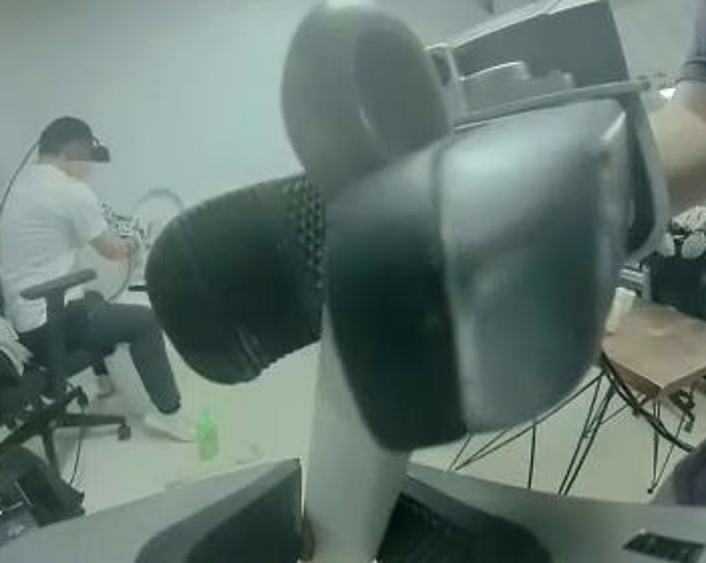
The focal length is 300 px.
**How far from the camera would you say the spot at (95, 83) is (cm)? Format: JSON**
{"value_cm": 126}

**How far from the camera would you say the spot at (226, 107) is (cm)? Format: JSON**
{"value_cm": 157}

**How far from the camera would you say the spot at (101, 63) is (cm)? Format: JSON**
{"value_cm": 124}

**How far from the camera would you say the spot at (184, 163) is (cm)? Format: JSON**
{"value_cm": 157}

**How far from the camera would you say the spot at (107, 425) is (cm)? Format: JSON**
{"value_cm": 101}

